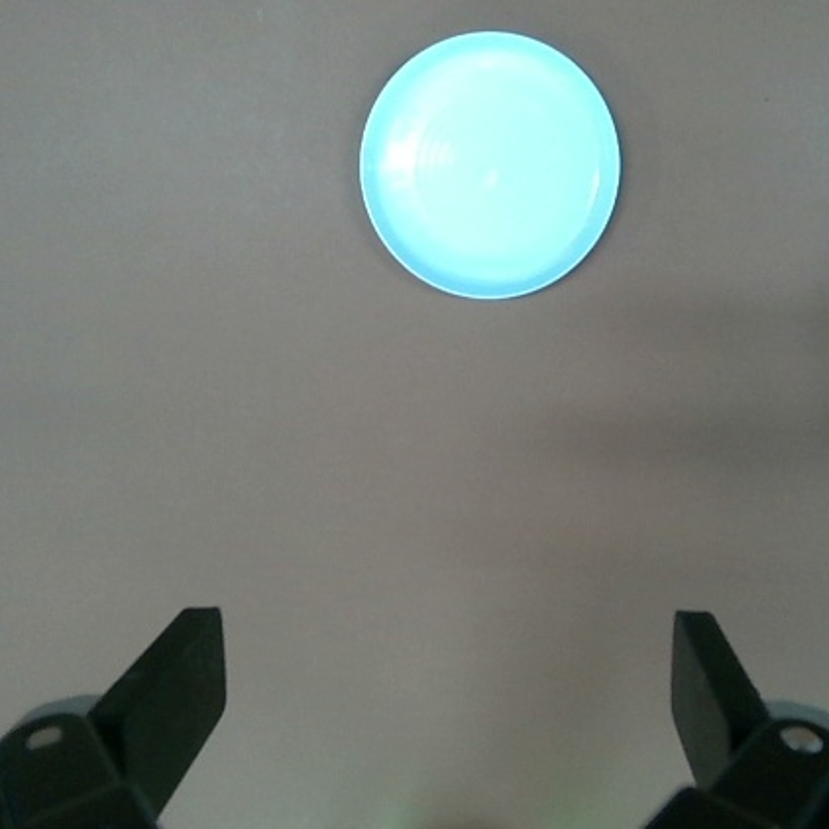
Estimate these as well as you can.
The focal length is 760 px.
<question>Width of the blue plate please. (Unit: cm)</question>
<answer>18.6 centimetres.</answer>
<question>How far does the blue plate lie from the point of view of this shot, in cm?</question>
<answer>55.2 centimetres.</answer>
